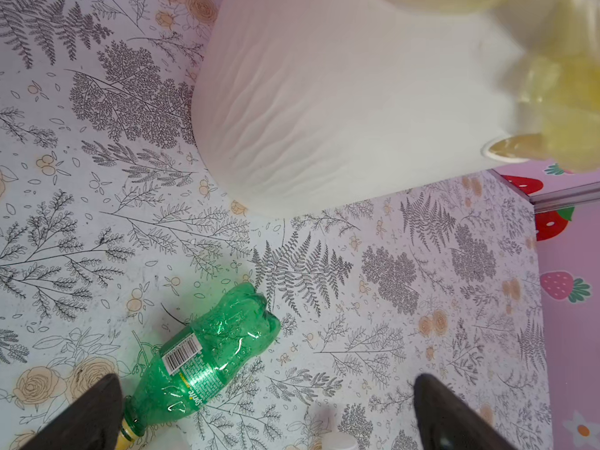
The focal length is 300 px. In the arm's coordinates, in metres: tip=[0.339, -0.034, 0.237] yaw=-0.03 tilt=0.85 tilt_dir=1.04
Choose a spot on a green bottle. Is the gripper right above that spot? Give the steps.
Green bottle: at (195, 364)
Going straight down, the gripper lands at: (153, 333)
Offset right in the image ≈ 0.026 m
Offset up in the image ≈ -0.019 m
Image right, in the arm's axes = (cos(yaw), sin(yaw)) = (cos(-0.03), sin(-0.03)) = (1.000, -0.030)
Image up, in the arm's axes = (-sin(yaw), cos(yaw)) = (0.030, 1.000)
Move = offset right × image right + offset up × image up = 0.026 × (1.000, -0.030) + (-0.019) × (0.030, 1.000) = (0.025, -0.020) m
Target = tip + move = (0.339, -0.034) + (0.025, -0.020) = (0.364, -0.054) m
Length of the move = √(0.025² + (-0.020)²) = 0.032 m
Lined up (within 0.02 m)? 0.032 ≥ 0.02, so no
